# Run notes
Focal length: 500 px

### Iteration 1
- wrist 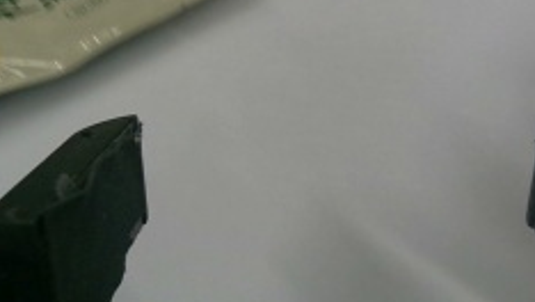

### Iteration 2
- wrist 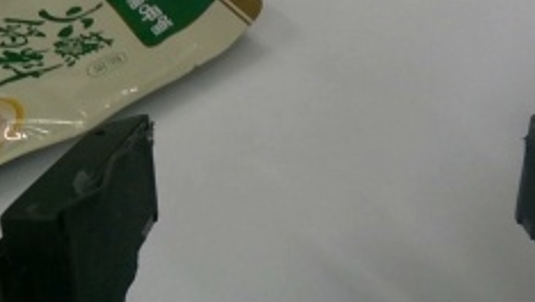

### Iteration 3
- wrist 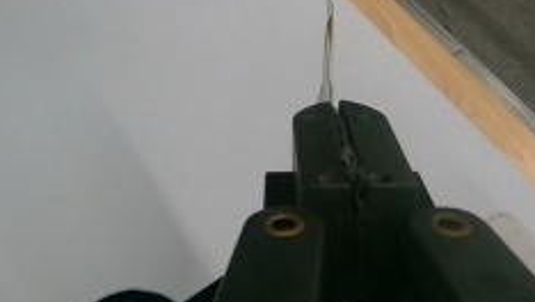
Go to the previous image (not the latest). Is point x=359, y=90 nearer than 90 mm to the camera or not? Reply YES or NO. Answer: NO
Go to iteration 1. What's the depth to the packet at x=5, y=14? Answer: roughly 190 mm
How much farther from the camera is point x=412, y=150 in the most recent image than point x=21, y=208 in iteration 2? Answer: 344 mm
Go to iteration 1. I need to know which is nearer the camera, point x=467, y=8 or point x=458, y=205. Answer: point x=458, y=205
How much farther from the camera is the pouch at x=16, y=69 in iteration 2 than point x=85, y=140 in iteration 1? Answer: 122 mm
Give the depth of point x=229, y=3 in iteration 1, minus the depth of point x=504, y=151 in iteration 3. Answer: -237 mm
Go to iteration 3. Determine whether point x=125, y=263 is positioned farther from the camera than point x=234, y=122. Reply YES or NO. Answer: NO
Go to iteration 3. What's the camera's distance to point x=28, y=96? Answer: roughly 398 mm
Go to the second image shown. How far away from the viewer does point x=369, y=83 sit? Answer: roughly 203 mm
